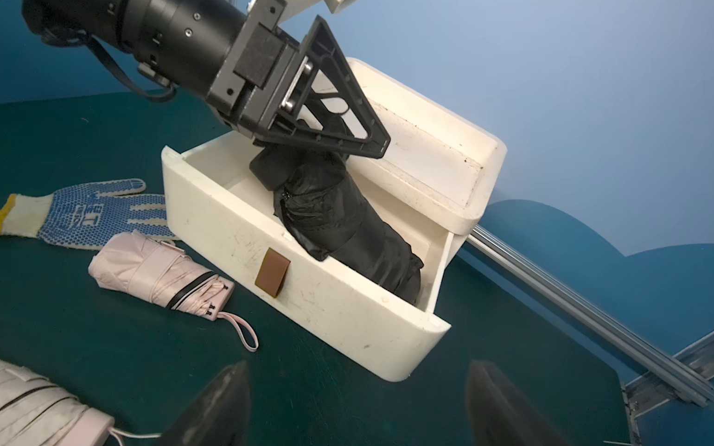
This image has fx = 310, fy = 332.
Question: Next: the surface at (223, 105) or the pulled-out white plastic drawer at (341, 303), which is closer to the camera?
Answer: Should be the surface at (223, 105).

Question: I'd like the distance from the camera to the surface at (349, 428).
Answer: The depth is 15 inches.

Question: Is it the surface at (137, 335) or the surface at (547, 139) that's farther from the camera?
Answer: The surface at (547, 139) is the farther one.

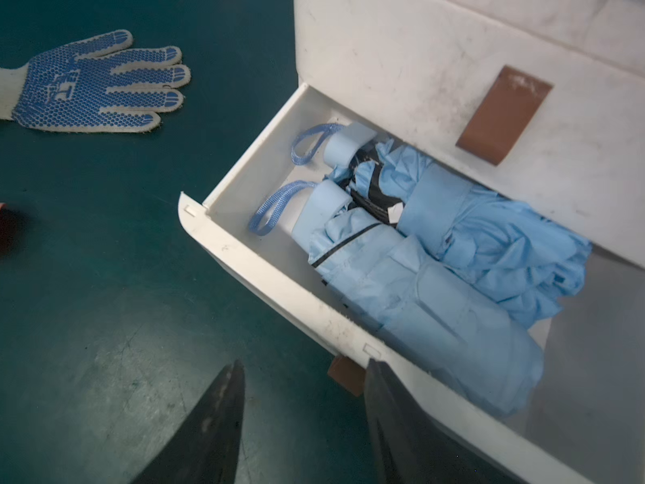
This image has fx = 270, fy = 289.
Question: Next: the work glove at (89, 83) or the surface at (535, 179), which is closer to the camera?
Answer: Should be the surface at (535, 179).

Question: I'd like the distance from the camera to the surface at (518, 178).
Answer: The depth is 7 inches.

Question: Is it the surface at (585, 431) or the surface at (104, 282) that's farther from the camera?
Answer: The surface at (104, 282) is the farther one.

